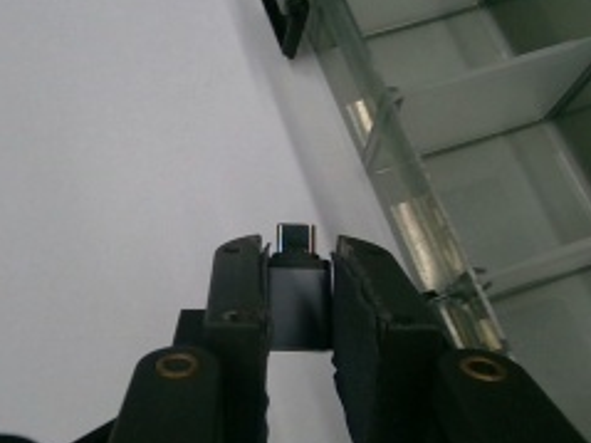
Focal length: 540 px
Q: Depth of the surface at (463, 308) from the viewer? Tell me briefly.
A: The surface at (463, 308) sits 12.5 cm from the camera.
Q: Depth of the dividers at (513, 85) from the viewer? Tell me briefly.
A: The dividers at (513, 85) sits 15.1 cm from the camera.
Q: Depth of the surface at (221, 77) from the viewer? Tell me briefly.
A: The surface at (221, 77) sits 18.5 cm from the camera.
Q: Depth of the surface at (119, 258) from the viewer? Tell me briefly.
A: The surface at (119, 258) sits 16.1 cm from the camera.
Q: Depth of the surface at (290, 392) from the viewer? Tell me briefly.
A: The surface at (290, 392) sits 15.0 cm from the camera.
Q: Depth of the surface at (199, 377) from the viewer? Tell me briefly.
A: The surface at (199, 377) sits 6.4 cm from the camera.
